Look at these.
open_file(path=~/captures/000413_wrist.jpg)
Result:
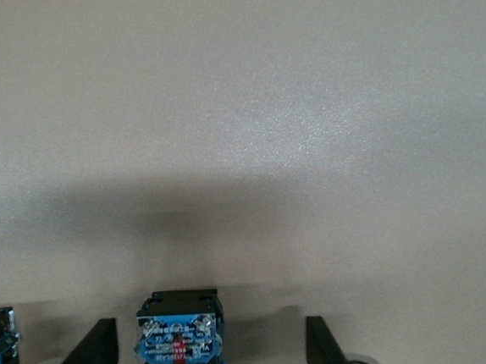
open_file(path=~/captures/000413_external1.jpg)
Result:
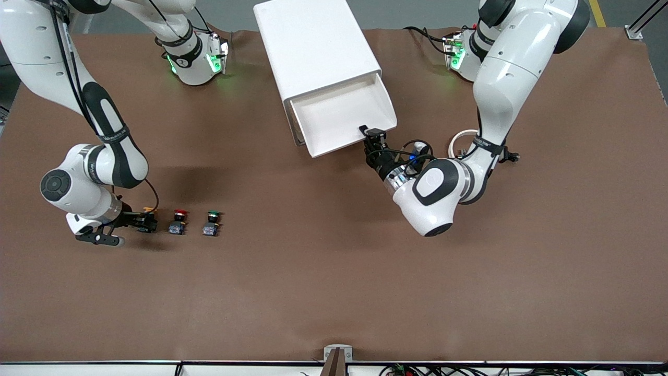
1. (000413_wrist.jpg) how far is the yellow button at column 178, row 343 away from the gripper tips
1.1 inches.
